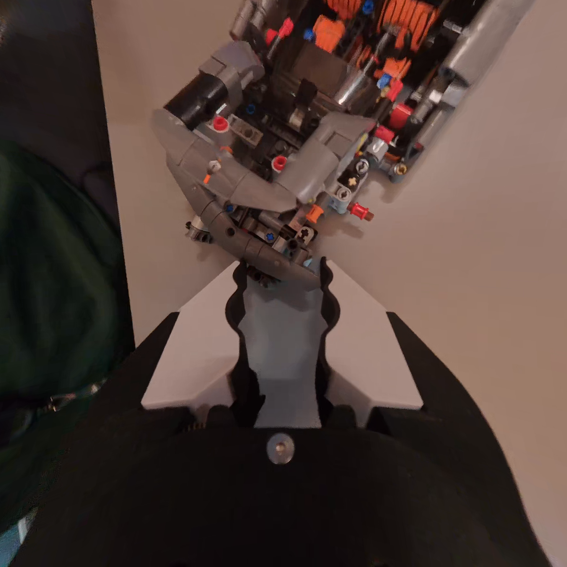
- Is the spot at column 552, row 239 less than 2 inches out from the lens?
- no
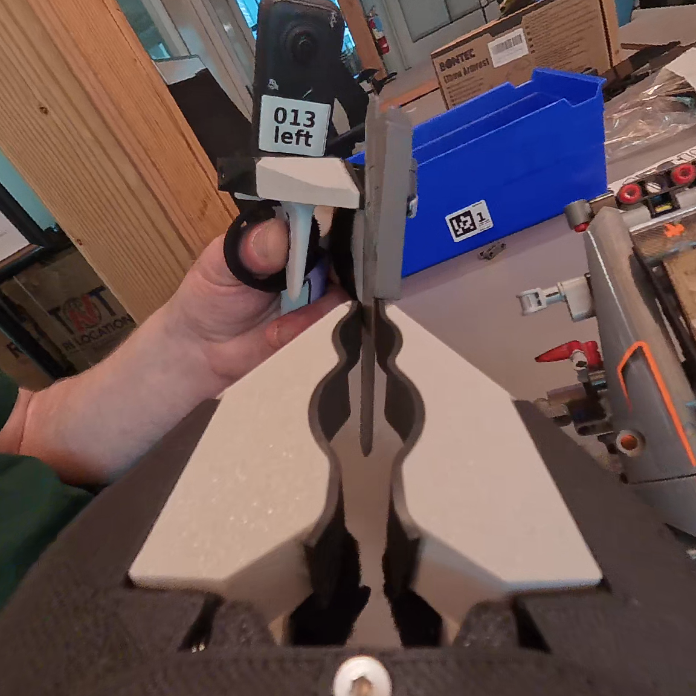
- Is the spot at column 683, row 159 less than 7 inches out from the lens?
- no
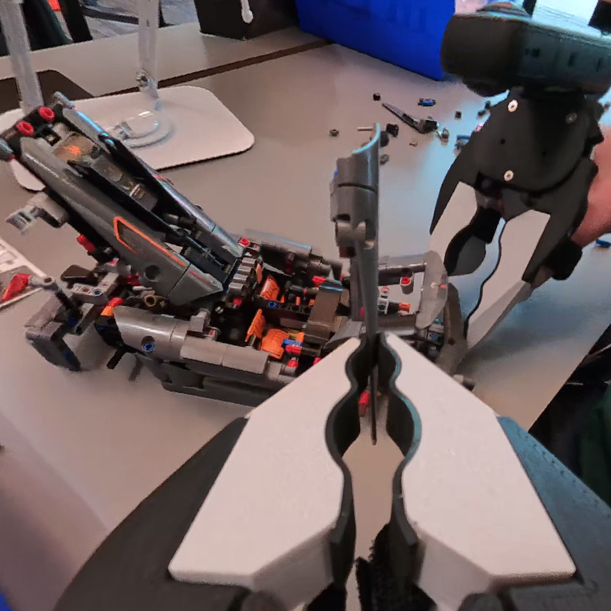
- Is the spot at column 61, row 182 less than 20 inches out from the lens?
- yes
